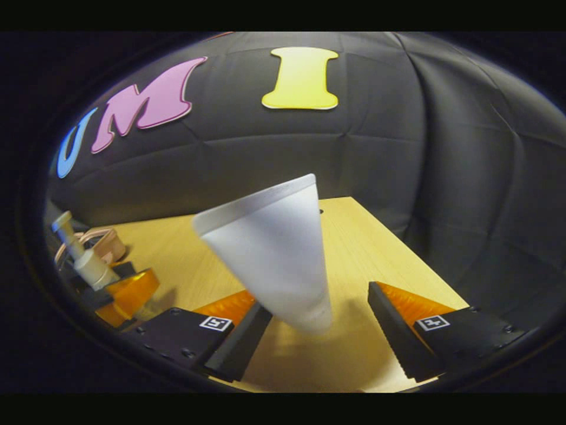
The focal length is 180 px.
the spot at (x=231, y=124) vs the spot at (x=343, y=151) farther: The spot at (x=343, y=151).
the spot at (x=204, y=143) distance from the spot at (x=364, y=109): 38.3 cm.
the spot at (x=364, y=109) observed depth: 31.9 cm.
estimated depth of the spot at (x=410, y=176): 42.5 cm.
